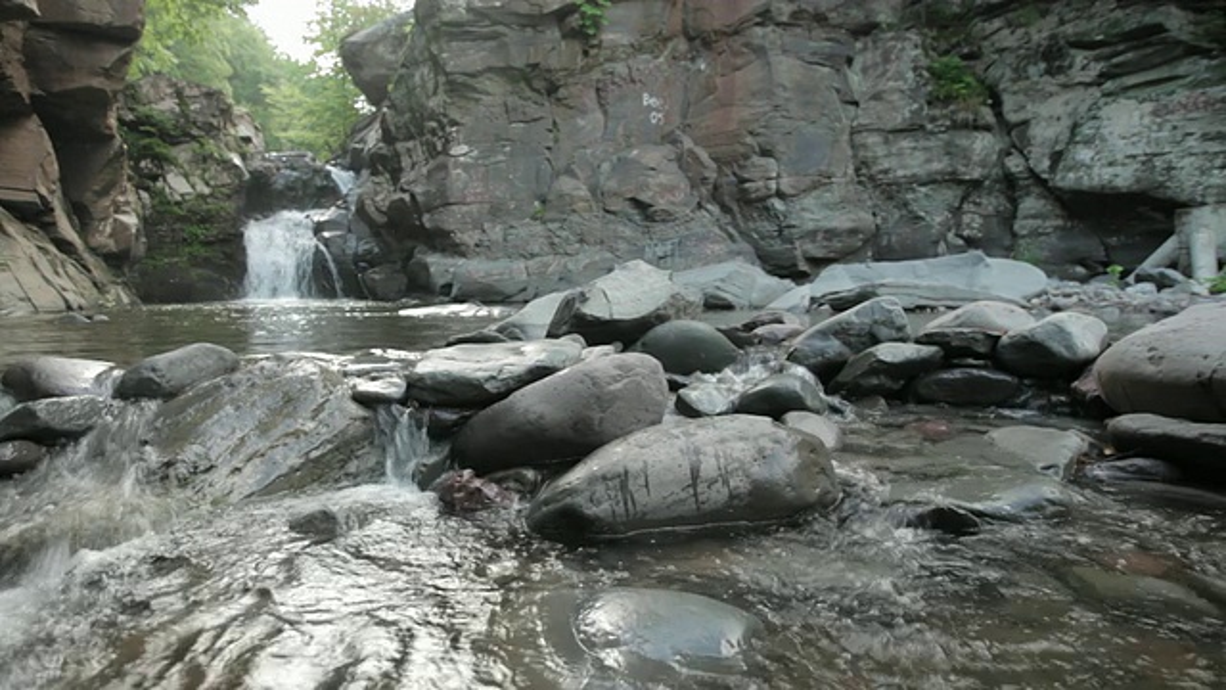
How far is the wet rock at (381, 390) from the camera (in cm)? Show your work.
Edge pixels: (350, 392), (406, 389)
True span ≈ 30.0 cm
Apparent span = sqrt((406 - 350)^2 + (392 - 389)^2) = 56 px
Focal length ≈ 700 px
Depth = focal length * true span / apparent span = 700 * 30.0 / 56 = 375.0 cm
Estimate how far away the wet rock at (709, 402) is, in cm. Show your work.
Edge pixels: (674, 402), (736, 396)
True span ≈ 34.4 cm
Apparent span = sqrt((736 - 674)^2 + (402 - 396)^2) = 62 px
Depth = focal length * true span / apparent span = 700 * 34.4 / 62 = 388.4 cm
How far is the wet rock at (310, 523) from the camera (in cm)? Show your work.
Edge pixels: (289, 530), (339, 518)
True span ≈ 20.2 cm
Apparent span = sqrt((339 - 289)^2 + (530 - 518)^2) = 51 px
Depth = focal length * true span / apparent span = 700 * 20.2 / 51 = 277.3 cm
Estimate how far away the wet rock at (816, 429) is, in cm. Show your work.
Edge pixels: (783, 414), (840, 446)
True span ≈ 34.2 cm
Apparent span = sqrt((840 - 783)^2 + (446 - 414)^2) = 65 px
Depth = focal length * true span / apparent span = 700 * 34.2 / 65 = 368.3 cm
